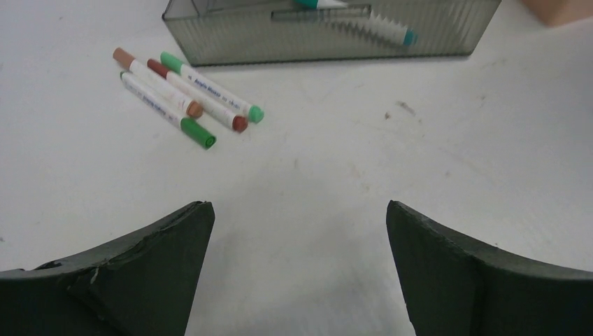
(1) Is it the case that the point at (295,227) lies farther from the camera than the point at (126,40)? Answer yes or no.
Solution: No.
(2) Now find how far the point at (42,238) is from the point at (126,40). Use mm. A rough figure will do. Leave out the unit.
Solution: 210
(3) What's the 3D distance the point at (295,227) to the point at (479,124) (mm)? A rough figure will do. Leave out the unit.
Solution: 150
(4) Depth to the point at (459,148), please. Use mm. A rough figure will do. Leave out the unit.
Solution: 209
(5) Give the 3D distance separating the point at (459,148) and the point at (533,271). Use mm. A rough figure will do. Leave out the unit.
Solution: 161
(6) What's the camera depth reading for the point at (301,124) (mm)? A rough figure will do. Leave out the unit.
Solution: 237
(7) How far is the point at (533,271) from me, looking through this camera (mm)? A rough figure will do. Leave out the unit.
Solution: 64
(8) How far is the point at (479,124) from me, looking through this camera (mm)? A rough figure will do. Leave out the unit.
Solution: 215
